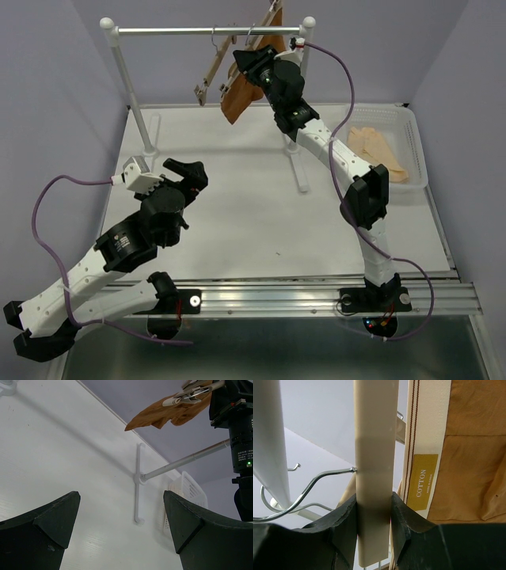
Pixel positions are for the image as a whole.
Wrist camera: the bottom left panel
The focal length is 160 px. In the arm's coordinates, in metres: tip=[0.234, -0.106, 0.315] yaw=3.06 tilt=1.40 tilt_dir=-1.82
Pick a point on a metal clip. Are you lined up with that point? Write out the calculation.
Metal clip: pixel (186, 396)
Spot straight below the gripper: (34, 527)
Gap right in the image ≈ 0.128 m
Gap up in the image ≈ 0.218 m
Image right, in the arm's axes = (cos(yaw), sin(yaw)) = (cos(3.06), sin(3.06)) = (-0.997, 0.082)
Image up, in the arm's axes = (-sin(yaw), cos(yaw)) = (-0.082, -0.997)
Move = gap right · image right + gap up · image up = 0.128 · (-0.997, 0.082) + 0.218 · (-0.082, -0.997) = (-0.145, -0.207) m
New position = tip + move = (0.234, -0.106) + (-0.145, -0.207) = (0.089, -0.313) m
Length of the move = √((-0.145)² + (-0.207)²) = 0.253 m
Lined up (within 0.02 m)? 0.253 ≥ 0.02, so no
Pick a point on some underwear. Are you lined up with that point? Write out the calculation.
Underwear: pixel (158, 415)
Spot straight below the gripper: (34, 527)
Gap right in the image ≈ 0.153 m
Gap up in the image ≈ 0.250 m
Image right, in the arm's axes = (cos(yaw), sin(yaw)) = (cos(3.06), sin(3.06)) = (-0.997, 0.082)
Image up, in the arm's axes = (-sin(yaw), cos(yaw)) = (-0.082, -0.997)
Move = gap right · image right + gap up · image up = 0.153 · (-0.997, 0.082) + 0.250 · (-0.082, -0.997) = (-0.173, -0.237) m
New position = tip + move = (0.234, -0.106) + (-0.173, -0.237) = (0.061, -0.343) m
Length of the move = √((-0.173)² + (-0.237)²) = 0.293 m
Lined up (within 0.02 m)? 0.293 ≥ 0.02, so no
